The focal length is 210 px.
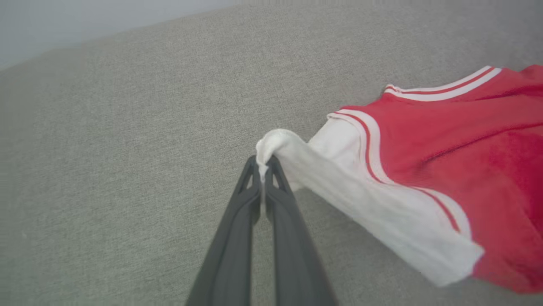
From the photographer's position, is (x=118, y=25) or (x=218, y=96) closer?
(x=218, y=96)

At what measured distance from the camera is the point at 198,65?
0.787 feet

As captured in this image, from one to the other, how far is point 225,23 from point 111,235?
27.3 centimetres

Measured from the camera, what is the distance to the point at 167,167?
185 mm

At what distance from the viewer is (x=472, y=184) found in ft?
0.518

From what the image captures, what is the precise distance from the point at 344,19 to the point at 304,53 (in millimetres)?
89

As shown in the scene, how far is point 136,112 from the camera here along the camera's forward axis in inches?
8.37

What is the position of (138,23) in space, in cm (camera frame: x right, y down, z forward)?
(-26.6, -25.2, 41.0)

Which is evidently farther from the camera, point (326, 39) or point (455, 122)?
point (326, 39)

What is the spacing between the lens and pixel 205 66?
238 mm

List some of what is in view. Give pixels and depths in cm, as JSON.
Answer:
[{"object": "garment", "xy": [446, 140], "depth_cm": 17.5}]

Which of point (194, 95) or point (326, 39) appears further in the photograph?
point (326, 39)

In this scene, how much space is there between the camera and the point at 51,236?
0.163 meters

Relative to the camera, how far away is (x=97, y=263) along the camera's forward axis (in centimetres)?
15.5

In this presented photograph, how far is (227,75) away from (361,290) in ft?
0.760

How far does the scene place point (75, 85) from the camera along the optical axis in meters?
0.238

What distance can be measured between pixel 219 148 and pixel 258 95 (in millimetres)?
70

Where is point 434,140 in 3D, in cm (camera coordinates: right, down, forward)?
(14.4, -0.6, 17.6)
